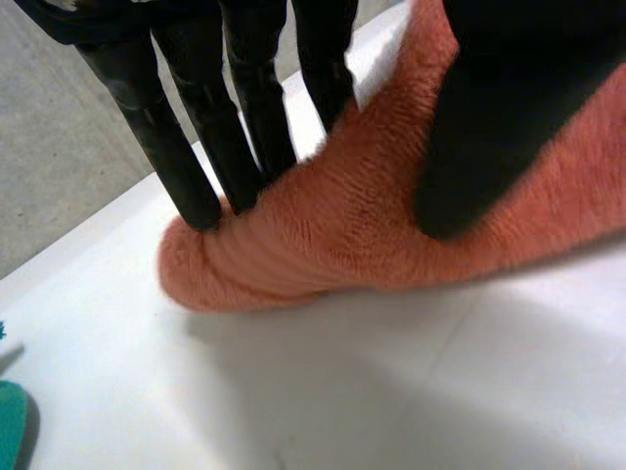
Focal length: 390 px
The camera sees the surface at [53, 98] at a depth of 48.4cm.
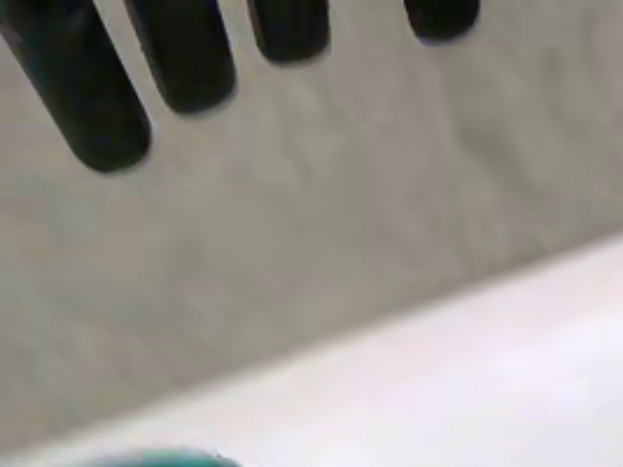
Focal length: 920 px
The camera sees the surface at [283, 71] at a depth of 67.4cm.
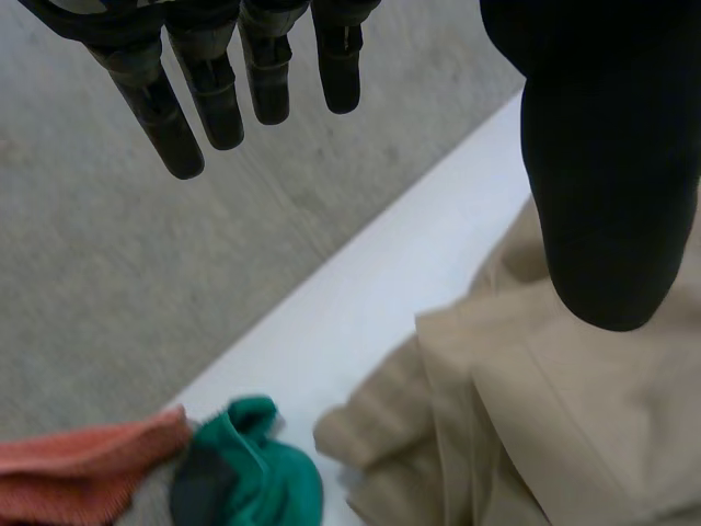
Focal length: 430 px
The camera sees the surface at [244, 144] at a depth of 66.9cm.
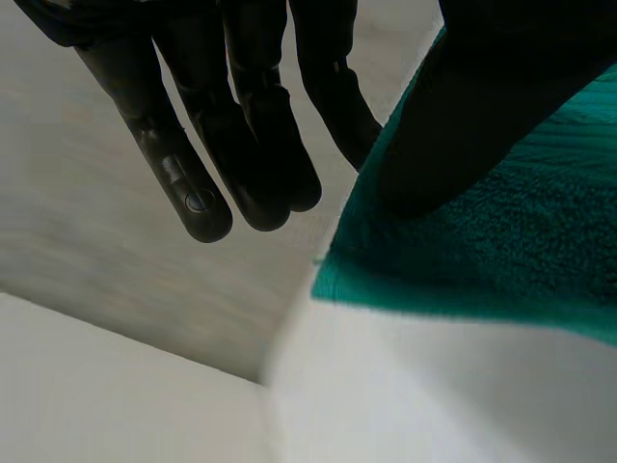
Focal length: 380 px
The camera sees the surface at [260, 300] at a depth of 62.5cm.
